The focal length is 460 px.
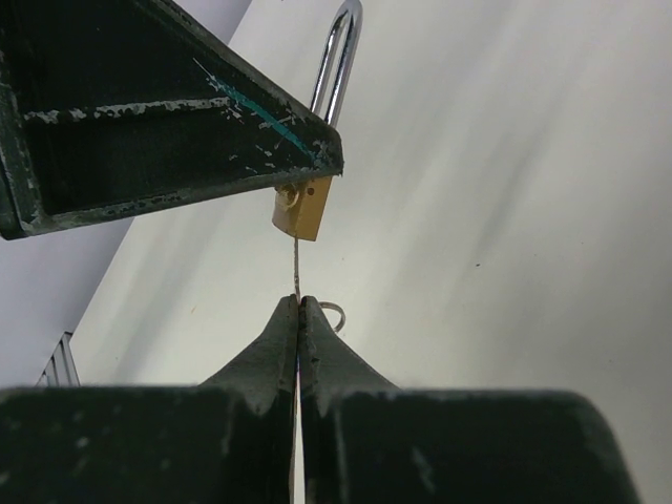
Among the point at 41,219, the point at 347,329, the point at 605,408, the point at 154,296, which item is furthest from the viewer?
the point at 154,296

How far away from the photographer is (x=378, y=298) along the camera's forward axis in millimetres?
310

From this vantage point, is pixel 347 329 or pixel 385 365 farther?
pixel 347 329

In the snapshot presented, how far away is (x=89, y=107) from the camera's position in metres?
0.097

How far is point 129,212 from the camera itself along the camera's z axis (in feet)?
0.345

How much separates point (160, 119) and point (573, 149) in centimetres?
23.2

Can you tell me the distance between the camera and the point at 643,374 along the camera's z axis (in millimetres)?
202

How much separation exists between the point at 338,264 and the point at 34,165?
0.877 ft

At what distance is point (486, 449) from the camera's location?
0.032 meters

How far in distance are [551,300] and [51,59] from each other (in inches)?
9.15

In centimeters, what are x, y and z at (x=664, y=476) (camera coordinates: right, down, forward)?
(12.8, 8.8, 18.6)

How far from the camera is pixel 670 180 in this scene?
0.223 meters

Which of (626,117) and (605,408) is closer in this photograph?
(605,408)

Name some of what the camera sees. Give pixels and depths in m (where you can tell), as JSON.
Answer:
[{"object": "key", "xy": [296, 268]}, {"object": "padlock", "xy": [301, 208], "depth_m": 0.136}]

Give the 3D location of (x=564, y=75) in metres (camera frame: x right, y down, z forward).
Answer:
(0.136, -0.106, 0.280)

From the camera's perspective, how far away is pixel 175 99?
0.108 metres

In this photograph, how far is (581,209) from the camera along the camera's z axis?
0.244 m
